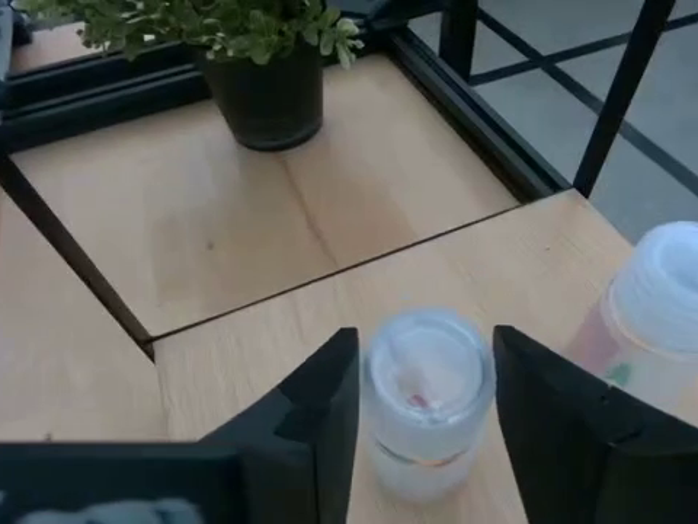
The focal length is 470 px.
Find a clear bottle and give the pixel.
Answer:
(422, 401)

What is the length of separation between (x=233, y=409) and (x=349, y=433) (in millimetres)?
92

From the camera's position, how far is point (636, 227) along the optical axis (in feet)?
4.28

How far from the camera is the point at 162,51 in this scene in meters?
0.36

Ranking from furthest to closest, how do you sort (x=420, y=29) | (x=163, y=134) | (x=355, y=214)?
(x=420, y=29) → (x=163, y=134) → (x=355, y=214)

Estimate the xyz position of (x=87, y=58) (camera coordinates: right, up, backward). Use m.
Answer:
(-0.202, 0.157, -0.373)

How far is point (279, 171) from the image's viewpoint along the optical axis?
306 mm

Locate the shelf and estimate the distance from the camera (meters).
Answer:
(245, 363), 0.175 meters

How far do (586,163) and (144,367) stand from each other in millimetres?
226

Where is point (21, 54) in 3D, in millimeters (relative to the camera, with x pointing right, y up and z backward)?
(-274, 174, -407)

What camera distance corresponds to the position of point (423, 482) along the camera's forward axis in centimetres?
12.6

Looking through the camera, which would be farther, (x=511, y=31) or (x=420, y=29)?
(x=511, y=31)

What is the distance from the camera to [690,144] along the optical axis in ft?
4.93

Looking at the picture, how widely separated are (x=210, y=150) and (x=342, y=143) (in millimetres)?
90

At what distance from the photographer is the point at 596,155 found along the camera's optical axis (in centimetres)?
19.9

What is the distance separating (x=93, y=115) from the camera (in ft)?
1.12

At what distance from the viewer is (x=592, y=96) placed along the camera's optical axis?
170.6cm

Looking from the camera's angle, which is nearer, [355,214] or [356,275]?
[356,275]
